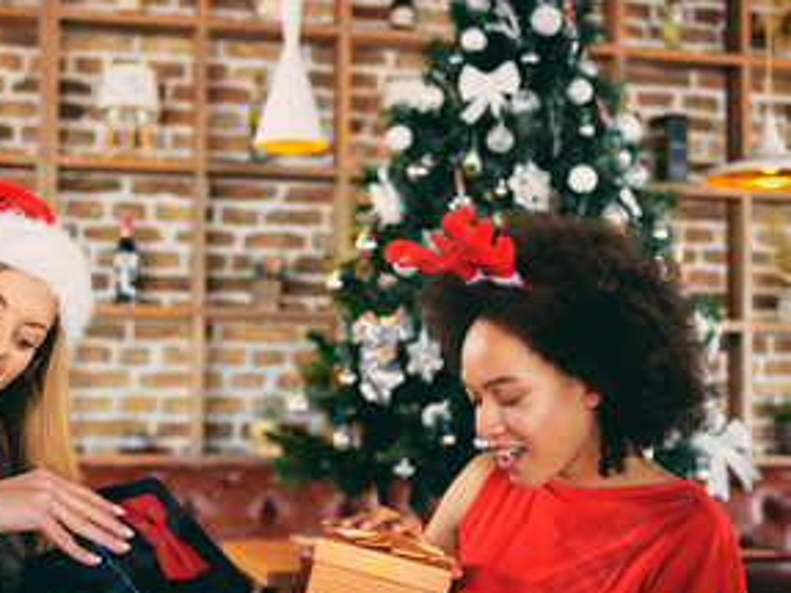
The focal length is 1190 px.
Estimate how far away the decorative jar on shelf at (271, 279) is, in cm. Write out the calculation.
Edges: (269, 256), (274, 311)
Physical span ≈ 22.4 cm
Apparent span = √((274 - 269)² + (311 - 256)²) = 55 px
Depth = focal length × physical span / apparent span = 1190 × 22.4 / 55 = 484.7 cm
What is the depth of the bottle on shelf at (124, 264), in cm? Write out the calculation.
Edges: (126, 213), (125, 304)
Physical span ≈ 36.4 cm
Apparent span = √((126 - 125)² + (304 - 213)²) = 91 px
Depth = focal length × physical span / apparent span = 1190 × 36.4 / 91 = 476.0 cm
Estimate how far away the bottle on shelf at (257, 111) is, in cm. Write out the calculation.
Edges: (257, 73), (260, 163)
Physical span ≈ 37.2 cm
Apparent span = √((260 - 257)² + (163 - 73)²) = 90 px
Depth = focal length × physical span / apparent span = 1190 × 37.2 / 90 = 491.9 cm
